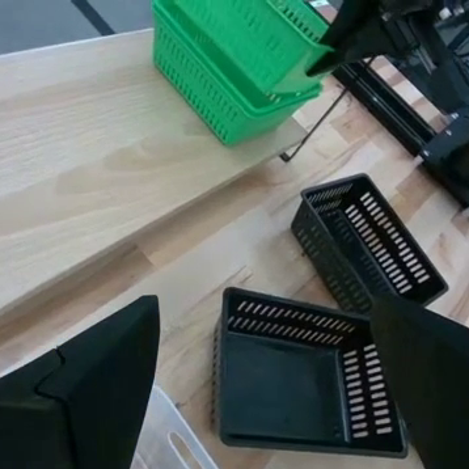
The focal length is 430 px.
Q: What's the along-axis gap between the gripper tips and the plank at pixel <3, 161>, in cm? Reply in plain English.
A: Moving straight along its axis, the tool tip reaches the level of the plank at pixel <3, 161> after 21.7 cm.
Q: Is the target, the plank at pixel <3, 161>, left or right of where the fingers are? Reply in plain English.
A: To line up with the plank at pixel <3, 161>, the gripper must shift left.
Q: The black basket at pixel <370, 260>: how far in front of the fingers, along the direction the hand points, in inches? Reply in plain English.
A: The remaining forward travel before the fingers are even with the black basket at pixel <370, 260> is 14.1 in.
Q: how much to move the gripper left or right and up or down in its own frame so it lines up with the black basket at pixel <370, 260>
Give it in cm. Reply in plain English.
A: The in-plane displacement from the gripper axis to the black basket at pixel <370, 260> amounts to 15.5 cm right and 13.4 cm down.
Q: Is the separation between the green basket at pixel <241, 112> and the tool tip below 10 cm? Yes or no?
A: No.
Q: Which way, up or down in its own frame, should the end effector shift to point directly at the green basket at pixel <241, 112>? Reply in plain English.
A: To aim directly at the green basket at pixel <241, 112>, the end effector must shift, in its own frame, up.
